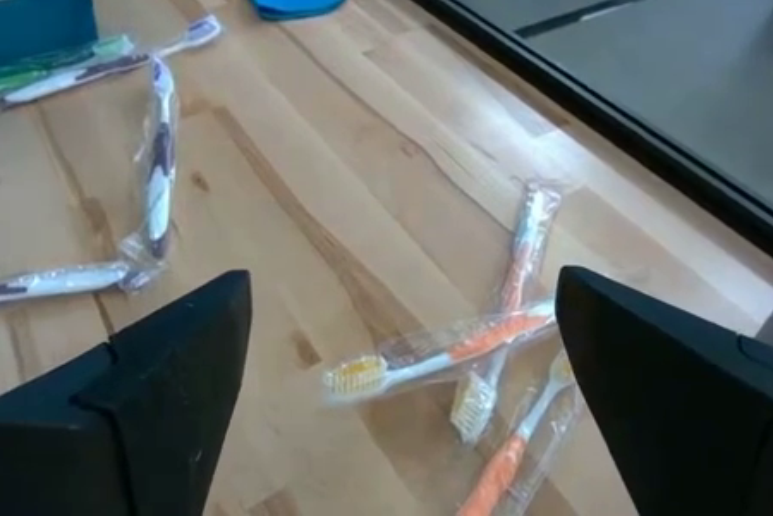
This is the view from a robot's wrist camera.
If a level laser beam moves downward across the image from its top, which of the orange-and-white brush at x=361, y=379 or the orange-red handle at x=502, y=465 does it cross first?
the orange-and-white brush
In the camera view, does sliding the orange-and-white brush at x=361, y=379 toward the orange-red handle at x=502, y=465 mean moving it right or left?
right
If you flipped this picture across its horizontal axis, on which side of the orange-red handle at x=502, y=465 would the orange-and-white brush at x=361, y=379 be: right or left?
left
If pixel rows were numbered from the bottom of the photo upward, which of the orange-red handle at x=502, y=465 or the orange-and-white brush at x=361, y=379 would sit on a higher-numbered row?
the orange-and-white brush
